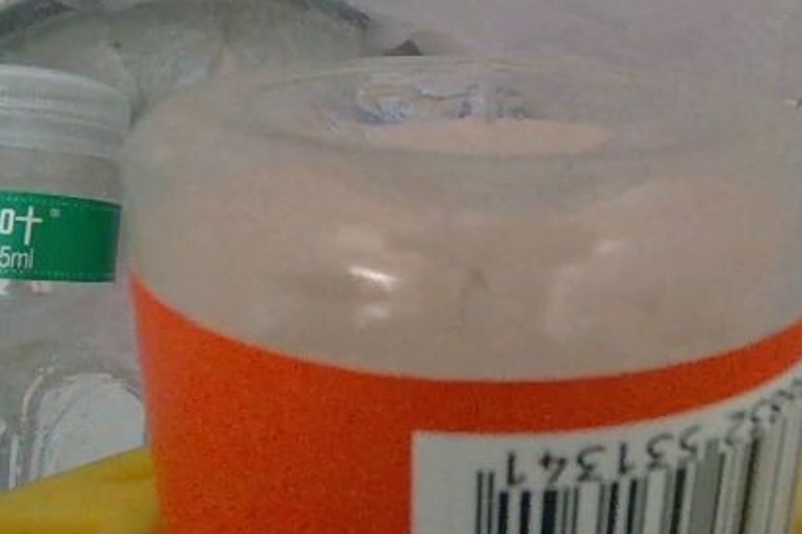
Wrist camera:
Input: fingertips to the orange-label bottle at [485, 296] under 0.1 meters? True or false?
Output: true
